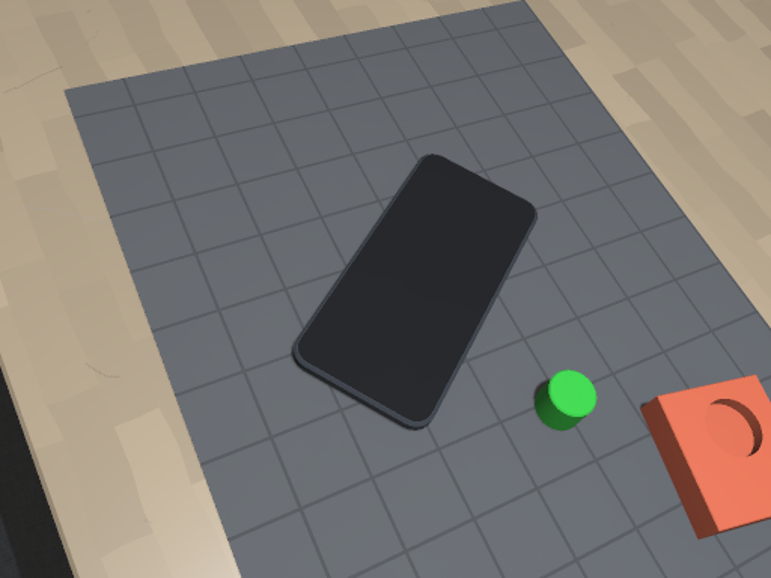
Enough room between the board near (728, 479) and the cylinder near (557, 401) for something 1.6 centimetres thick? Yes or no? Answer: Yes.
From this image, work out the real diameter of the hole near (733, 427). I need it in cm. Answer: 3.0 centimetres.
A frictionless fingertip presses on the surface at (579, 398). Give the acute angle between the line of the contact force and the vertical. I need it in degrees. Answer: 0 degrees.
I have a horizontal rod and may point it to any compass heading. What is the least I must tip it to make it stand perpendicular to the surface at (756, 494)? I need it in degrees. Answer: 90 degrees.
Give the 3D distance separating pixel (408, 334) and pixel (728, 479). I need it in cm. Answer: 16.6 centimetres.
